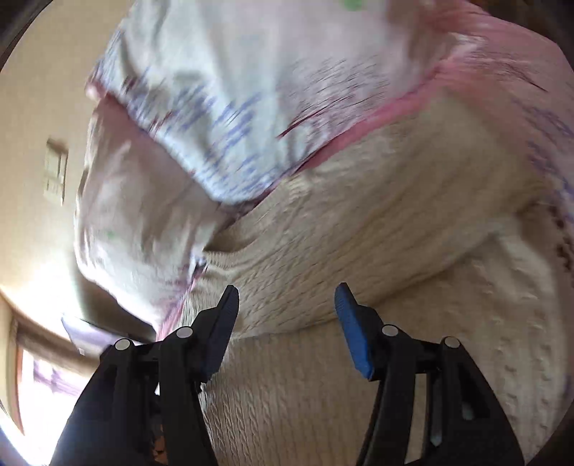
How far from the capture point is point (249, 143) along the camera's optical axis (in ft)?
0.742

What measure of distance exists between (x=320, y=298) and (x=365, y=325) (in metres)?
0.082

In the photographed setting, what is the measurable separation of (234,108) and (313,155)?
0.105m

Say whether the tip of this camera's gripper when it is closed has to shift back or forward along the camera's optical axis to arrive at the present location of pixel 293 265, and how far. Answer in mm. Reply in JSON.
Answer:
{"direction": "forward", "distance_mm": 70}

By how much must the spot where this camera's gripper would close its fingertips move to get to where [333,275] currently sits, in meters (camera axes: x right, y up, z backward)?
(0.034, 0.005, -0.031)

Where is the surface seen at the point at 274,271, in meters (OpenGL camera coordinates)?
(-0.012, -0.038, -0.217)

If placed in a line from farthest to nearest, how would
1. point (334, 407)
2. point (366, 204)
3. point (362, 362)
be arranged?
point (366, 204) > point (334, 407) > point (362, 362)

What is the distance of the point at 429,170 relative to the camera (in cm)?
13.0

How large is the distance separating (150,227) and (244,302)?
0.665ft

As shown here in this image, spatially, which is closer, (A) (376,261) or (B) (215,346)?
(B) (215,346)

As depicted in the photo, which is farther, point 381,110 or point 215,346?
point 381,110

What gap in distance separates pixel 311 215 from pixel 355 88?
13.5 cm

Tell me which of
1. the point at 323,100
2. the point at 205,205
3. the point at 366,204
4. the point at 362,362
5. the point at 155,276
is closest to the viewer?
the point at 362,362

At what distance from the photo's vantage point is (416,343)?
6.2 centimetres

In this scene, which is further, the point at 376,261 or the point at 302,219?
the point at 302,219

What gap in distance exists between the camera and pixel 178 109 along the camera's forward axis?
20.5cm

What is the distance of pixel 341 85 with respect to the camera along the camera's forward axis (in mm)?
171

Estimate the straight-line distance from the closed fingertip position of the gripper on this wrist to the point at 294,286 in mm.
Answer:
58

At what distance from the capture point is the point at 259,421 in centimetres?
14.0

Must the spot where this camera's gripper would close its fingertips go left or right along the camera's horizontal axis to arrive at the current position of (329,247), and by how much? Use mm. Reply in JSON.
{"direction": "right", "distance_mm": 33}

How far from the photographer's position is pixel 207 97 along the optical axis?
194 mm

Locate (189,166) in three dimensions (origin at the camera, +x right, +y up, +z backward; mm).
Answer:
(-126, 87, -258)

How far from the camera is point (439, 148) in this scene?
12.7cm

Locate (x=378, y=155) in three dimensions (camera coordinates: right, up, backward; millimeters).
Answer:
(80, 68, -171)

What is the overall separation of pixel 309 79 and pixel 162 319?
1.942 feet

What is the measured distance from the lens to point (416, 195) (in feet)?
0.434
